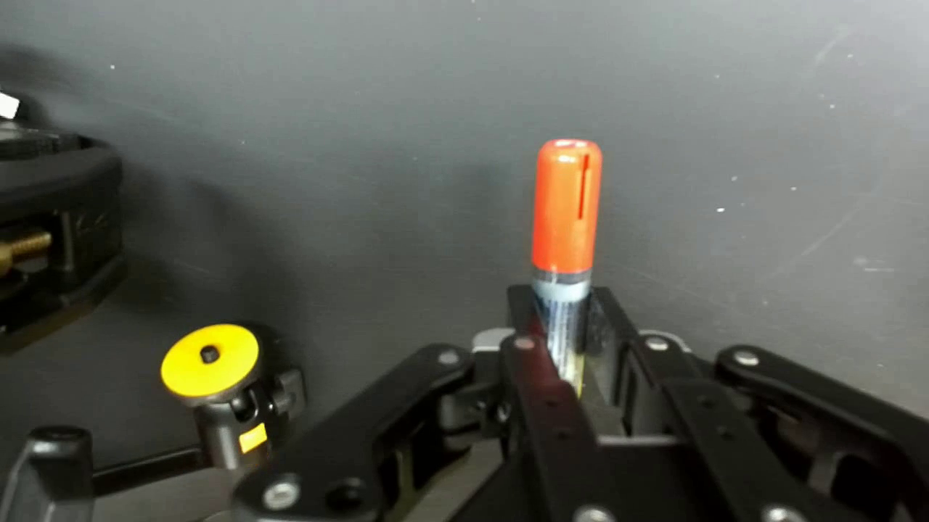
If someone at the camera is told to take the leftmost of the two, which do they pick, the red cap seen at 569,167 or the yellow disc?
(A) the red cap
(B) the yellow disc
B
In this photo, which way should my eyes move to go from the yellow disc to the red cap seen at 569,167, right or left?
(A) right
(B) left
A
